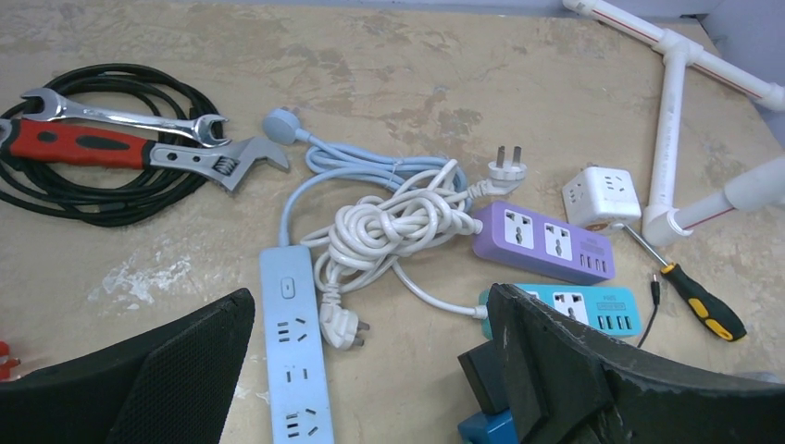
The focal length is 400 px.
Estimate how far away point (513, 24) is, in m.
0.59
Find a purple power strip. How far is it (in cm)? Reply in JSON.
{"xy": [527, 240], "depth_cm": 37.6}
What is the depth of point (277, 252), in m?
0.34
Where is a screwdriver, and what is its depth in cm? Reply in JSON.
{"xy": [715, 314], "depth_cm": 42.8}
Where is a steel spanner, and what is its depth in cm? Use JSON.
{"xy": [61, 108], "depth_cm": 35.2}
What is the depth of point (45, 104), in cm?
35.0
